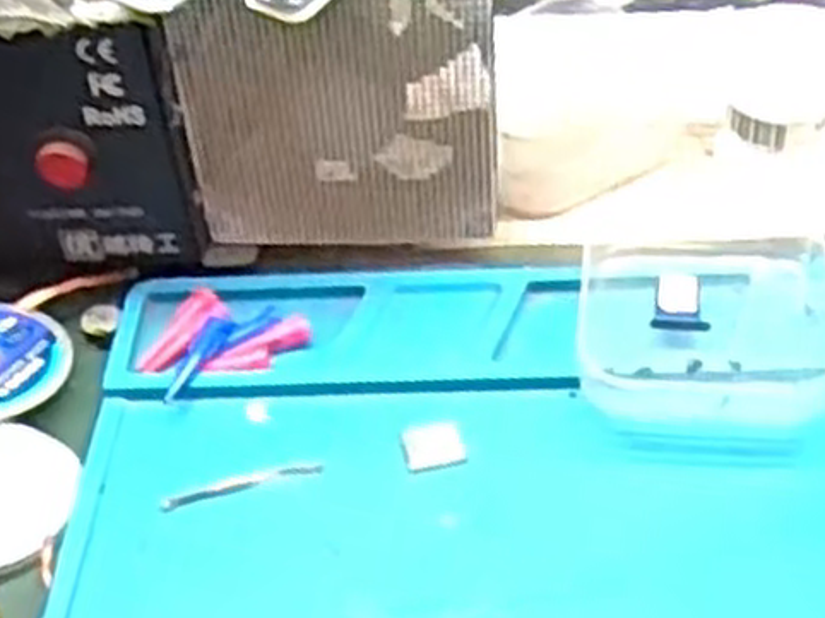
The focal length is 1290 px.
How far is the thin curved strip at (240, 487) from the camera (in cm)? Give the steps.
Endpoints: (160, 506), (322, 465)
True span ≈ 4.0 cm
Apparent span = √((322 - 160)² + (506 - 465)²) = 167 px
Depth = focal length · true span / apparent span = 1290 · 4.0 / 167 = 30.9 cm
